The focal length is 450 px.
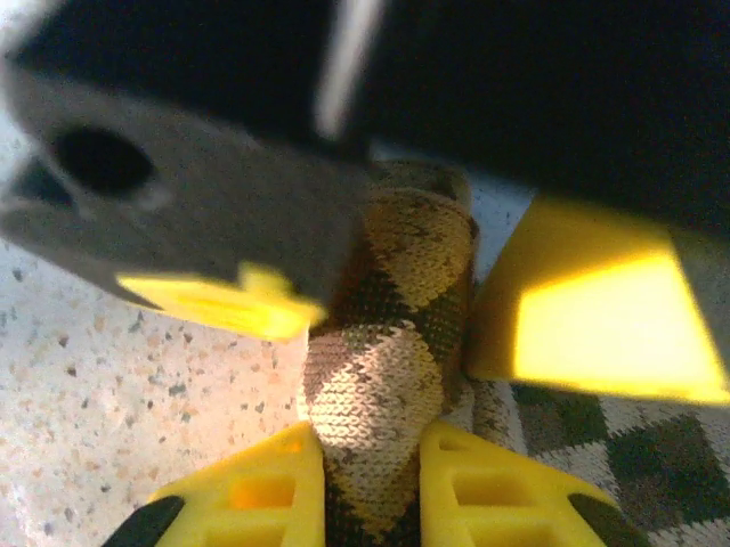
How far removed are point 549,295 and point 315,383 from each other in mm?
44

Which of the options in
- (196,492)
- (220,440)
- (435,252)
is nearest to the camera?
(196,492)

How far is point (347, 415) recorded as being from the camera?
0.08 metres

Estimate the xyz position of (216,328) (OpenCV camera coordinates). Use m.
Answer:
(-0.040, 0.013, 0.118)

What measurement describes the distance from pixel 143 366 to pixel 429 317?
2.95 inches

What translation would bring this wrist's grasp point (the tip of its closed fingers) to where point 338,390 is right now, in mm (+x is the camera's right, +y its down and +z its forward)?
(-6, -15, -13)

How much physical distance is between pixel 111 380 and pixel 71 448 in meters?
0.02

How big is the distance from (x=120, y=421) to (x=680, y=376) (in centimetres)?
11.3

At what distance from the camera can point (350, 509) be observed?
72mm

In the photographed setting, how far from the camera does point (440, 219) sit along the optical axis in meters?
0.09

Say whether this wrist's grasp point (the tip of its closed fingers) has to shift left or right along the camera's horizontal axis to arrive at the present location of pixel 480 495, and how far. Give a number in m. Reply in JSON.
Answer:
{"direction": "right", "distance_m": 0.017}

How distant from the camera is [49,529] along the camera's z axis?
96 mm

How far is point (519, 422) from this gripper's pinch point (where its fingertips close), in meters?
0.04

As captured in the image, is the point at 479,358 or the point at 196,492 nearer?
the point at 196,492

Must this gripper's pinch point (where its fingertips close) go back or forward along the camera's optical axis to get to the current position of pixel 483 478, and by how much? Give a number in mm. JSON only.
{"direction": "back", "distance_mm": 22}

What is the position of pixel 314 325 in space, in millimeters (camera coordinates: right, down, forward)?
(-10, 9, 87)

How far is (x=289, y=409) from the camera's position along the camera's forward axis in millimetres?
113

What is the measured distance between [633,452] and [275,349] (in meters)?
0.10

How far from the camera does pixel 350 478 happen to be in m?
0.07

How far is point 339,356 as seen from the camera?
81 mm

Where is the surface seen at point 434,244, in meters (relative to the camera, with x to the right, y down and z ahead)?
(0.013, -0.007, 0.087)

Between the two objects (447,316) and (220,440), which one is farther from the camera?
(220,440)

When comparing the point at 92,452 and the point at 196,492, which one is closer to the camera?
the point at 196,492

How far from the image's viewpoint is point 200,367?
0.372ft

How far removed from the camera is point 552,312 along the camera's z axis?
0.08 meters

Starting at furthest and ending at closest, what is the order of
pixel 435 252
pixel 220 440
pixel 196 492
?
pixel 220 440
pixel 435 252
pixel 196 492
